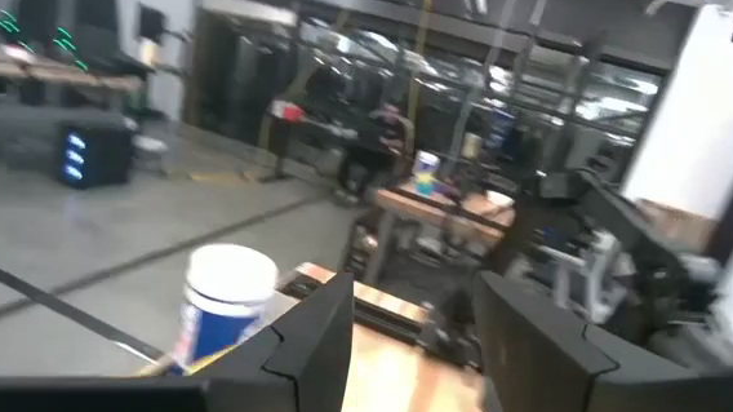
Looking at the spot at (515, 314) and the spot at (448, 110), what sits nearer the lens is the spot at (515, 314).
Checking the spot at (222, 407) against the spot at (343, 18), the one with less depth is the spot at (222, 407).
The photo places the spot at (271, 12) at a depth of 5.01 metres.
